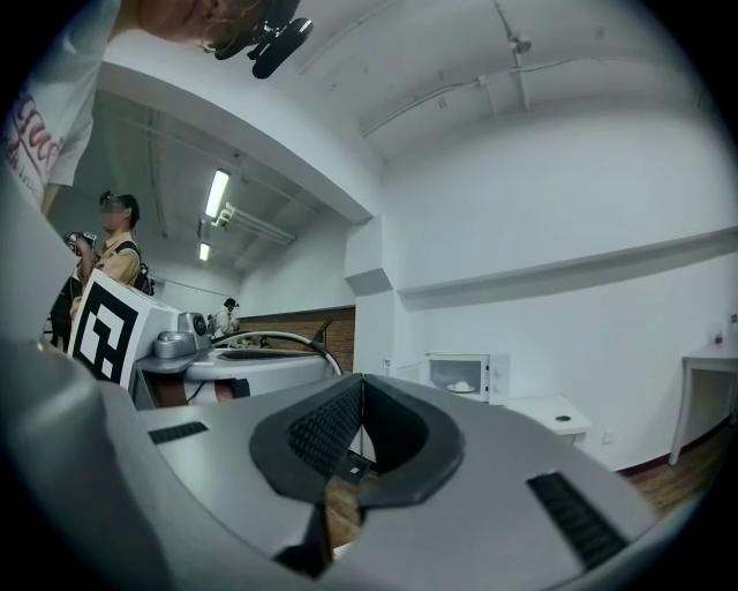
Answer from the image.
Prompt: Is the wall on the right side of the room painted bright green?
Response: No, it's white.

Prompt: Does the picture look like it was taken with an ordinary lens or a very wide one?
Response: A very wide, fisheye-style lens.

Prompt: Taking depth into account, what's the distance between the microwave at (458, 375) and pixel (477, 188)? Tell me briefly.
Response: As the crow flies, the microwave at (458, 375) to pixel (477, 188) is 1.3m.

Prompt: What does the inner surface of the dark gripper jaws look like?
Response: It is black with a raised, grid-like texture.

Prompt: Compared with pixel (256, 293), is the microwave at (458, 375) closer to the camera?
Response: yes

